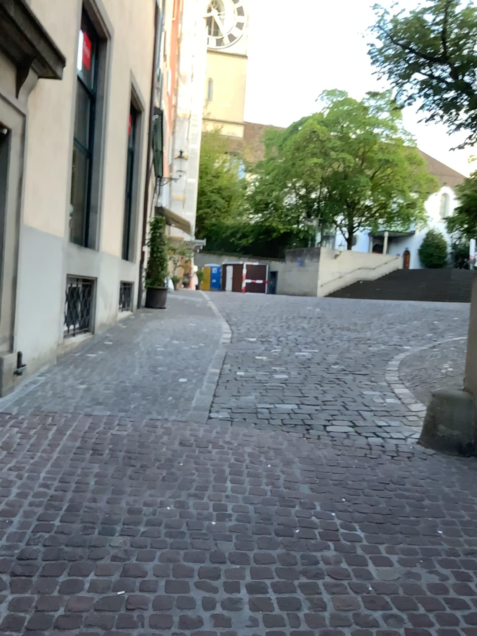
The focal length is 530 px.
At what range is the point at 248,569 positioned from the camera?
7.84 ft

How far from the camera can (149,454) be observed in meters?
3.67

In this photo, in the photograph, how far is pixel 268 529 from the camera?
2.77m

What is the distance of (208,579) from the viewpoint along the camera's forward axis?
2.30 metres

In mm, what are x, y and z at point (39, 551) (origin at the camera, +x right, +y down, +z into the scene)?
(-907, 1102, 2434)

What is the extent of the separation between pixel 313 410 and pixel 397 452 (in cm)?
100

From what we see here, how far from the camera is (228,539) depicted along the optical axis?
8.66ft

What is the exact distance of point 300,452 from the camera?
394 centimetres

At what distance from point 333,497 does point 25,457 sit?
78.5 inches

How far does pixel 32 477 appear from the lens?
319 centimetres

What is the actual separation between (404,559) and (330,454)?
4.54 ft

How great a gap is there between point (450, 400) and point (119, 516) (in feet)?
8.46

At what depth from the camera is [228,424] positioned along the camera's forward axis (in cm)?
450

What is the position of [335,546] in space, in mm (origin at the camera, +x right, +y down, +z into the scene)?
(484, 1165, 2627)

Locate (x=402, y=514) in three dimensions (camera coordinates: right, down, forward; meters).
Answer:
(0.94, 1.15, 3.01)

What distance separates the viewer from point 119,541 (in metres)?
2.55
